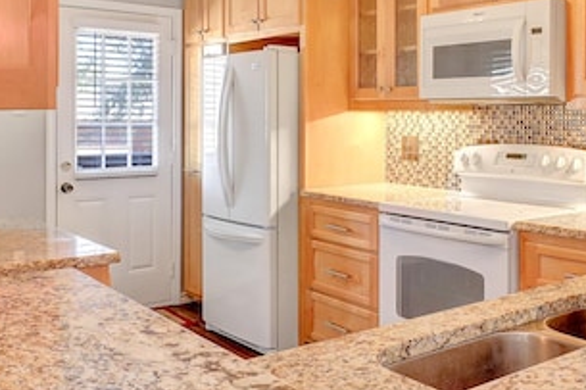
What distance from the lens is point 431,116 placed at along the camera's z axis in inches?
145

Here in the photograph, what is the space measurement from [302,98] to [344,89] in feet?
0.93

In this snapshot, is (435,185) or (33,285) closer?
(33,285)

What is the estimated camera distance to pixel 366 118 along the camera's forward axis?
12.9 feet

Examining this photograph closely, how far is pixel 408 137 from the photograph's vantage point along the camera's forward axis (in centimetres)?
385

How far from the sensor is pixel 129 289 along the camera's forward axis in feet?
15.2

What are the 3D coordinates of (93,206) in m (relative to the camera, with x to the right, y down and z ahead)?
(-1.22, 0.06, 4.46)

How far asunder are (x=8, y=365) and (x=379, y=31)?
3.05m

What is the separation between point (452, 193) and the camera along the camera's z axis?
137 inches

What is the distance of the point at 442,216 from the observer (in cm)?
286

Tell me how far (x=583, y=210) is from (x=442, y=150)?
94 centimetres

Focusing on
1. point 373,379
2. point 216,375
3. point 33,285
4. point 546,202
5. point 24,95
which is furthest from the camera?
point 546,202

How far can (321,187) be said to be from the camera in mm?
3773

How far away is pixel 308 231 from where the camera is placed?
3.71 meters

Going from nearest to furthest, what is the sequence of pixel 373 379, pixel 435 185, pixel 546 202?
pixel 373 379
pixel 546 202
pixel 435 185

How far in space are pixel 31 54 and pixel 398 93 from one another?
6.84 feet

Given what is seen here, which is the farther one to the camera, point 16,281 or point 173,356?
point 16,281

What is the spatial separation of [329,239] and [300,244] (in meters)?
0.24

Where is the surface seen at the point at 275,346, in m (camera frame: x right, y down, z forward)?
(-0.08, 0.79, 3.80)

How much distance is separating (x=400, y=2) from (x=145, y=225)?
7.32 feet

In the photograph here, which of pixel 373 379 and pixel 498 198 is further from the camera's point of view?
pixel 498 198

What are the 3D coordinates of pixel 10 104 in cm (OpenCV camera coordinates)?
(-69, -22, 178)

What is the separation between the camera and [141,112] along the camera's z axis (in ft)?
15.1
